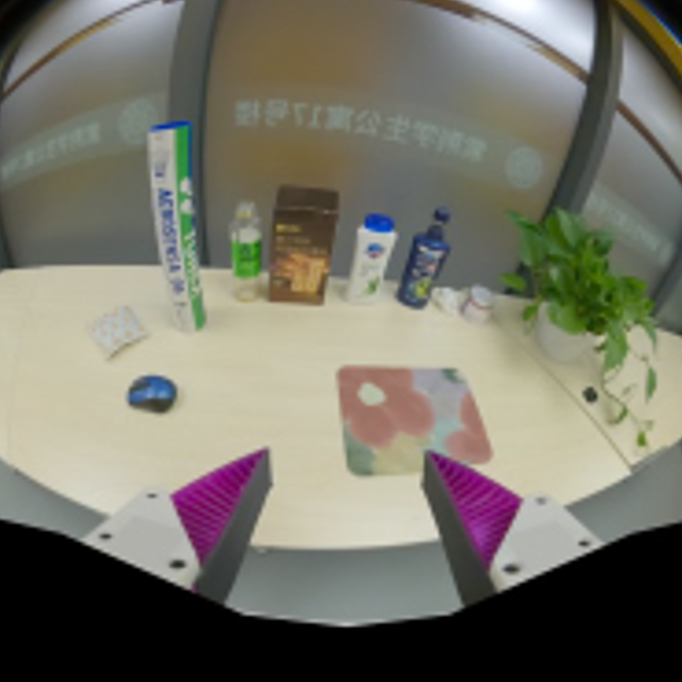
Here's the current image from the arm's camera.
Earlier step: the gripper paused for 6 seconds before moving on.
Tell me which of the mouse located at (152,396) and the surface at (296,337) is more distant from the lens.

the surface at (296,337)

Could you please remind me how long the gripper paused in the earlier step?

The gripper paused for 6 seconds.

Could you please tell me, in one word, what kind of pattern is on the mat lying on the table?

Floral

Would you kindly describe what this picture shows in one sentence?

A two-fingered gripper faces a pale table holding a mouse, a patterned mat, a tall tube, bottles, a brown box and a potted plant, with frosted glass panels behind.

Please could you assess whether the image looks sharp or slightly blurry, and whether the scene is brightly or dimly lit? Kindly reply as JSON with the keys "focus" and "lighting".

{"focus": "slightly blurry", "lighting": "brightly lit"}

